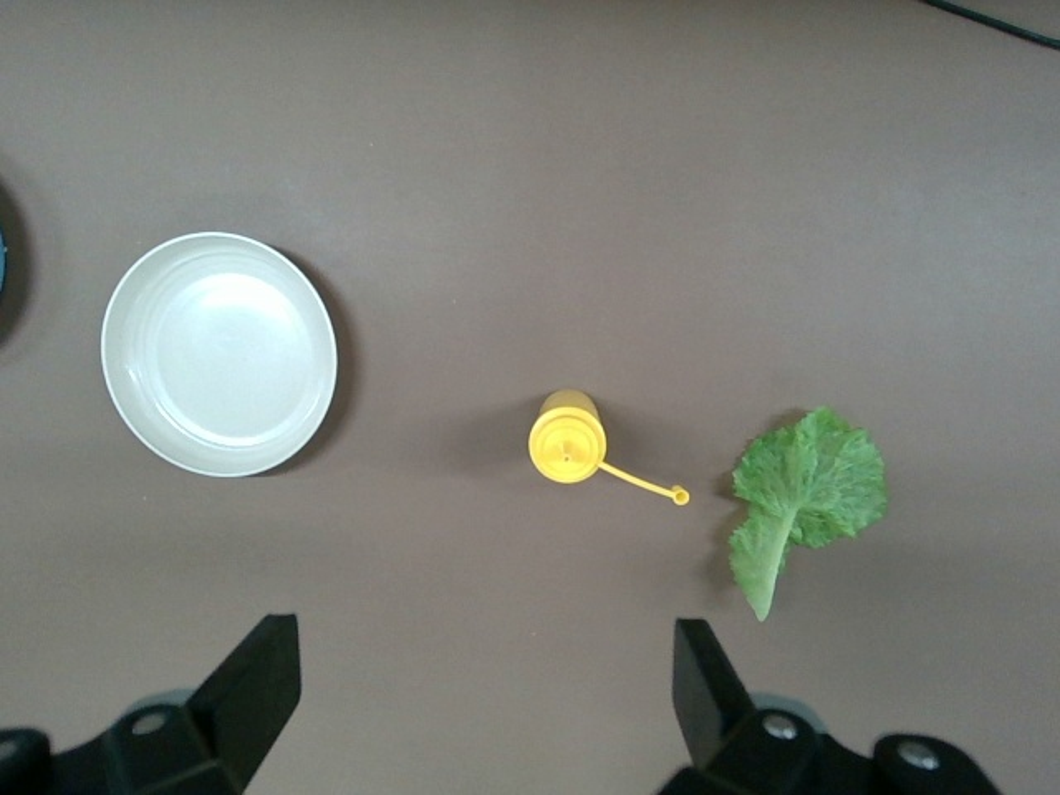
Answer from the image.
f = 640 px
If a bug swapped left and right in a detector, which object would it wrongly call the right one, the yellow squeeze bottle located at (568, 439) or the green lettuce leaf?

The yellow squeeze bottle

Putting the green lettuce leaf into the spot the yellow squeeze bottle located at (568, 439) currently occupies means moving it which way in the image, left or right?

Left

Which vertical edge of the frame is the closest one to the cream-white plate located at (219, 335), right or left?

Left

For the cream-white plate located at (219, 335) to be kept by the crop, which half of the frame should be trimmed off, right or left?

Right

